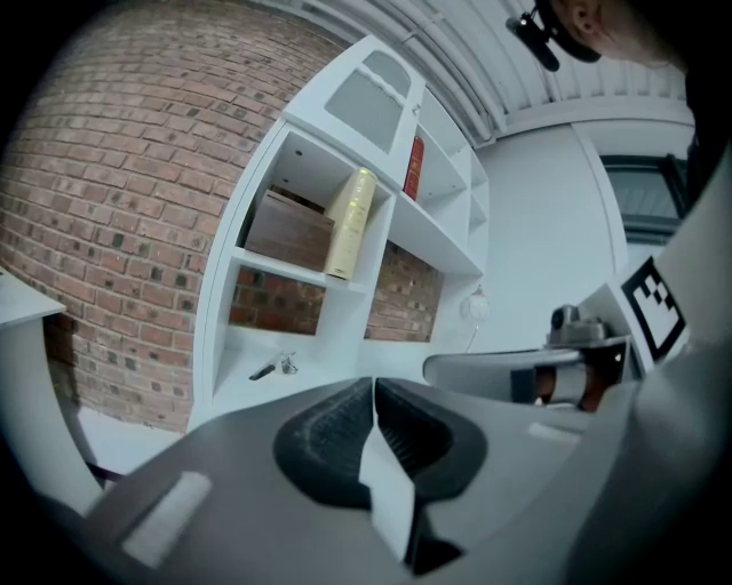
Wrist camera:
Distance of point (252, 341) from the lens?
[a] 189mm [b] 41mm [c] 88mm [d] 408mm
d
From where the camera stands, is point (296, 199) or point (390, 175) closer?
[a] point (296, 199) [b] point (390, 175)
b
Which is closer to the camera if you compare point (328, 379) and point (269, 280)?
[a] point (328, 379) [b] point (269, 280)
a
